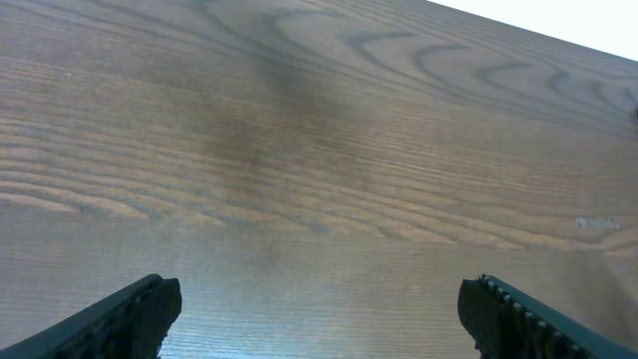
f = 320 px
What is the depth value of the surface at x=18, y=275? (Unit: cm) 27.5 centimetres, roughly.
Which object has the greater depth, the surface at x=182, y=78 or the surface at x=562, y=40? I'd go with the surface at x=562, y=40.
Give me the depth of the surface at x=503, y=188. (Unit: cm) Approximately 43.4 centimetres.
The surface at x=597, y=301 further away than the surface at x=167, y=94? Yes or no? yes
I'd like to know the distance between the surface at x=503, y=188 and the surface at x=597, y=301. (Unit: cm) It's about 19.9 centimetres.
